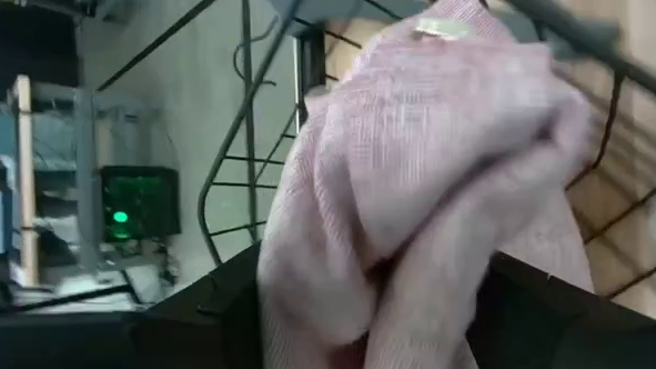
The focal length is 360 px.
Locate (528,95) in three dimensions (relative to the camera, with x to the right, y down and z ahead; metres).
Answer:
(0.044, -0.019, 0.076)

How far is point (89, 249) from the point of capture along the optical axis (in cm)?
199.7

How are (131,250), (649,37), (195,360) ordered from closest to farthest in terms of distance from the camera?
(195,360) → (649,37) → (131,250)

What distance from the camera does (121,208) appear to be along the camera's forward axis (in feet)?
6.729

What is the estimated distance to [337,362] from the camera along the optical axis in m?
0.081

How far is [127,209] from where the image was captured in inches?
81.19

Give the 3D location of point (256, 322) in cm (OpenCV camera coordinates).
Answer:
(-1.5, 2.9, 7.6)

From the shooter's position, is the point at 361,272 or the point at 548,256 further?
the point at 548,256

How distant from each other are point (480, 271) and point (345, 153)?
38mm

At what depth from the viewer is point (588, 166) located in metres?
0.194

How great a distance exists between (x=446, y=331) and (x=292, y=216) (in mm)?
40

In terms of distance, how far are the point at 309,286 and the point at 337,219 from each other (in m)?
0.015

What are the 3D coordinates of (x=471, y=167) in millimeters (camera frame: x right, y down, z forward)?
(30, -4, 75)

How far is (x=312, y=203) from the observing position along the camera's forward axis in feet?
0.245

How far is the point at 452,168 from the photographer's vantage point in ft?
0.240

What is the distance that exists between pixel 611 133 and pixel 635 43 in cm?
4.6

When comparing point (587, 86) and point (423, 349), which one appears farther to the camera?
point (587, 86)

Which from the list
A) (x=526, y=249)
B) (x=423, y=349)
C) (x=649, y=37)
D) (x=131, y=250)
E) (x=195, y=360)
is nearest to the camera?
(x=195, y=360)

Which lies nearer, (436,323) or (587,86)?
(436,323)

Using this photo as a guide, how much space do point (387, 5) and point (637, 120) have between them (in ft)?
0.592

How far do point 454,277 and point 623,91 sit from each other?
0.604ft

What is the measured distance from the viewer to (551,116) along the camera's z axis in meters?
0.077

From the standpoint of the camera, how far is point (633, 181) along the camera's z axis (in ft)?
0.594
